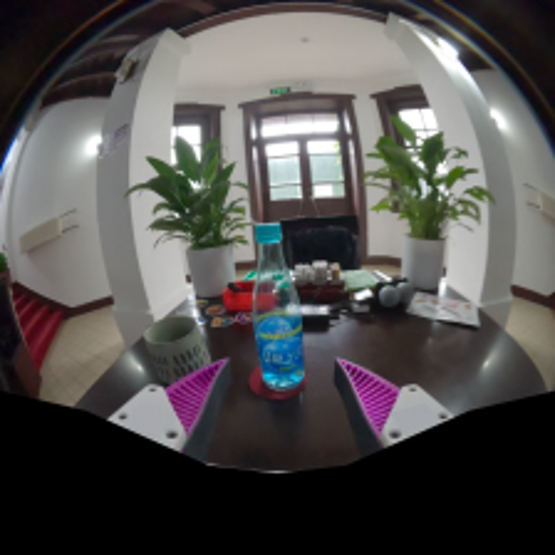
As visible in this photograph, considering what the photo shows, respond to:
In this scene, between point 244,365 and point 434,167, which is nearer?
point 244,365

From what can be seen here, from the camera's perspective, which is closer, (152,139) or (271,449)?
(271,449)

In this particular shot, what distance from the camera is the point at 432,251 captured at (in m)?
0.53

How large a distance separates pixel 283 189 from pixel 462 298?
11.123 feet

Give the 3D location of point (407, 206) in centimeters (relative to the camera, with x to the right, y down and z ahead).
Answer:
(40.8, -22.0, 57.3)

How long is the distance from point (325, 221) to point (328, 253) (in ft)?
0.81

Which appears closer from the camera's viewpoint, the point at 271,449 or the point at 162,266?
the point at 271,449

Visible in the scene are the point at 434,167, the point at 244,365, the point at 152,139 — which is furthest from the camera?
the point at 152,139

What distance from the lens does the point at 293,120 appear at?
2.99m

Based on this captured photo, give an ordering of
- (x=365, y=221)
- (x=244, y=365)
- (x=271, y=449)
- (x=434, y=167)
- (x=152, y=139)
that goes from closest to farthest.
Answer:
(x=271, y=449) < (x=244, y=365) < (x=434, y=167) < (x=152, y=139) < (x=365, y=221)

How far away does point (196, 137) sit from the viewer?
9.790ft

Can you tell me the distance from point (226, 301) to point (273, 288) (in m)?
0.33

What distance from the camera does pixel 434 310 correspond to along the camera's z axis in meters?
0.43

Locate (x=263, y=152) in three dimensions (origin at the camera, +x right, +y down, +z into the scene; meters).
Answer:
(-0.256, -2.102, 3.243)

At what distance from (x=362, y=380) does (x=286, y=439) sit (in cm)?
17.6

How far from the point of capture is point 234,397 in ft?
0.94

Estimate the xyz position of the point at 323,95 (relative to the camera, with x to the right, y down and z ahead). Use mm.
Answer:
(702, -2858, 2438)

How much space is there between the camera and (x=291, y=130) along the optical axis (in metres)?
3.07

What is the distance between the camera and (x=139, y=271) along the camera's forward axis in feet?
3.66

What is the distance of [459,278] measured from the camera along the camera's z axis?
3.626 ft

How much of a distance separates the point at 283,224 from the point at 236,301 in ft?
2.57

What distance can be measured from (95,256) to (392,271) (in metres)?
4.41

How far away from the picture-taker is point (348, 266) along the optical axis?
1055 millimetres
